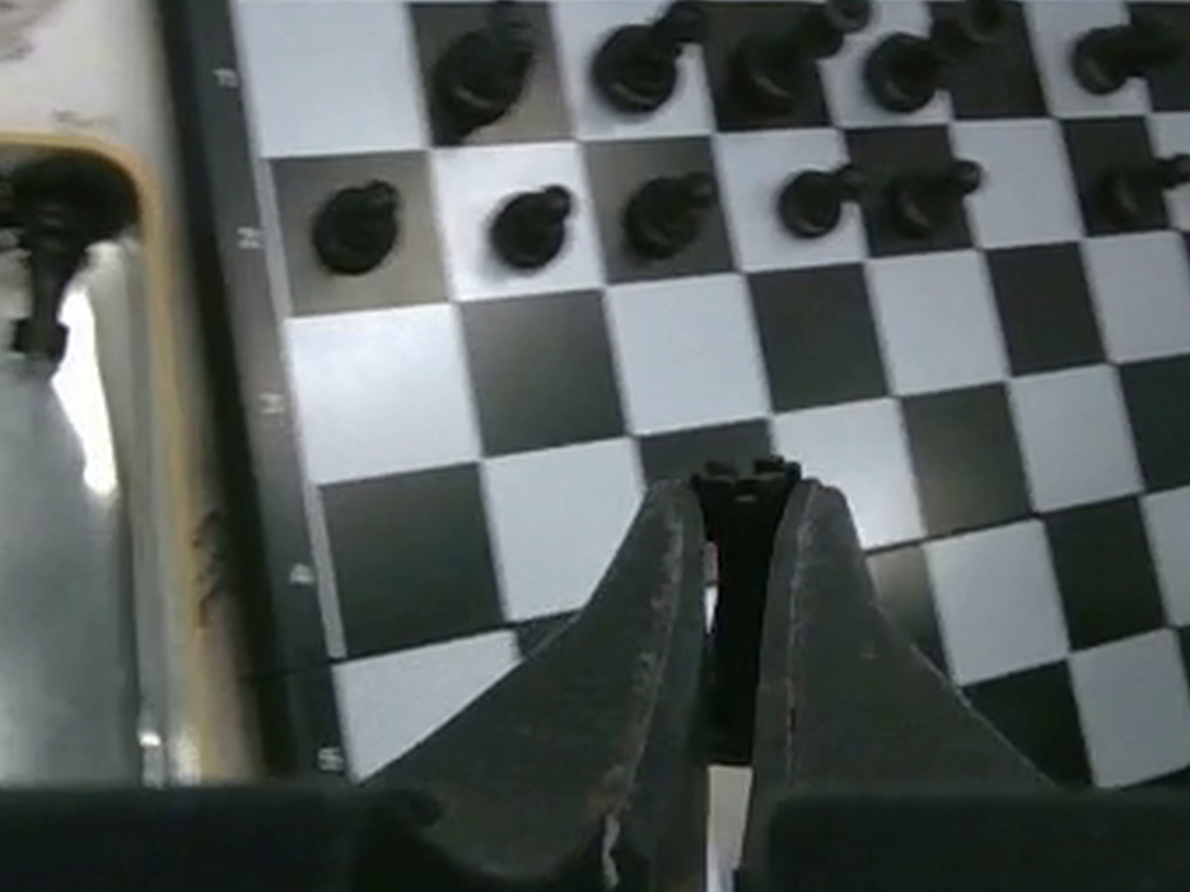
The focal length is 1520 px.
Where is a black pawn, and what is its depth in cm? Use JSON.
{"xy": [642, 50], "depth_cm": 31.8}
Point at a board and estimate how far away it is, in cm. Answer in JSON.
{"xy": [1034, 372], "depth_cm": 36.0}
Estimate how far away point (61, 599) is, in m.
0.268
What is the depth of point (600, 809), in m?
0.074
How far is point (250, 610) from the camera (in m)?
0.273
